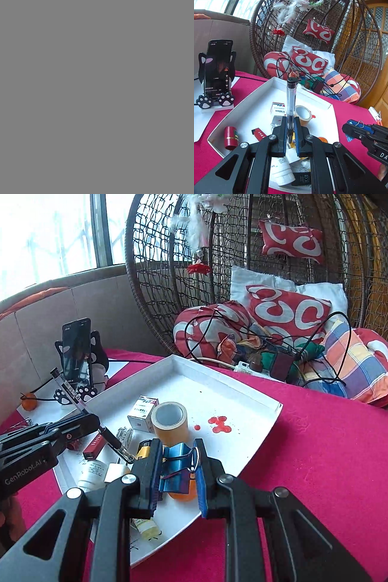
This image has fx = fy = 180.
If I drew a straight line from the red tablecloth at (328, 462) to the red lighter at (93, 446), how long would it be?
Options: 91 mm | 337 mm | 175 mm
337 mm
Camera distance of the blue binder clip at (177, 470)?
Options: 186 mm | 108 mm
108 mm
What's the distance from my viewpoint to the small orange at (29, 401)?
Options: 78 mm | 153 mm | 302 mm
302 mm
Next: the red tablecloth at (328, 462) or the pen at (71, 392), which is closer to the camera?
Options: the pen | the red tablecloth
the pen
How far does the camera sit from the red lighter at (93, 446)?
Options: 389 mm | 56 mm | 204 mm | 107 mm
204 mm
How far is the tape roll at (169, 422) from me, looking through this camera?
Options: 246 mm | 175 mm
246 mm
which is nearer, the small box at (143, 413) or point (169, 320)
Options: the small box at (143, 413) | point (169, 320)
the small box at (143, 413)
